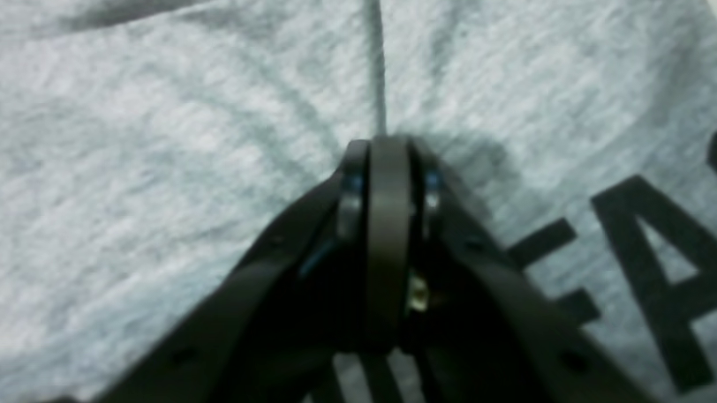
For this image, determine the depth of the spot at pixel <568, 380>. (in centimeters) Around 5.9 centimeters.
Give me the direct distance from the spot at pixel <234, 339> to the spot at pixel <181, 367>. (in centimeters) That's roughly 0.7 centimeters.
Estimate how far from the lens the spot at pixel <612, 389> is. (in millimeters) 57 millimeters or so.
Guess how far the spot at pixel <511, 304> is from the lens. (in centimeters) That's 7.1 centimeters.
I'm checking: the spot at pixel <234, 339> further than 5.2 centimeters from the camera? Yes
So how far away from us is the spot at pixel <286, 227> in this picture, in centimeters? Looks like 9.2 centimeters.
